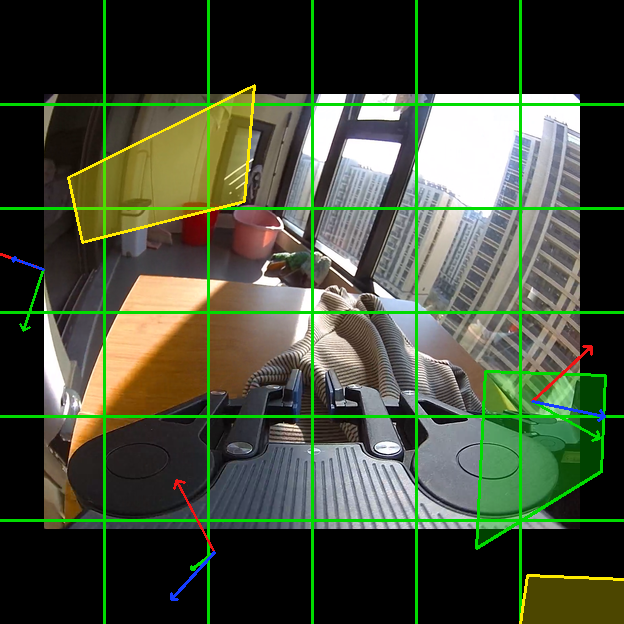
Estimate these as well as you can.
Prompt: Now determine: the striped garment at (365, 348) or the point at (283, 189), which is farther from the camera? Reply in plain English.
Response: It's the point at (283, 189).

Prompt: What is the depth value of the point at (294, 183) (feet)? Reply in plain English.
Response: About 7.2 ft.

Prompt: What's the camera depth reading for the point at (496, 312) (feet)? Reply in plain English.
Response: It's 2.8 ft away.

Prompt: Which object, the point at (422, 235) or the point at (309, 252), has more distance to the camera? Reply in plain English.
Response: It would be the point at (309, 252).

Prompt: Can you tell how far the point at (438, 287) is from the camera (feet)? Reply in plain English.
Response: Close to 3.6 ft.

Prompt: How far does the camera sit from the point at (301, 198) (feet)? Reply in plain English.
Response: That's 6.9 ft.

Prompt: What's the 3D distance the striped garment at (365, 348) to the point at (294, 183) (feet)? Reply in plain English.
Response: ~7.7 ft

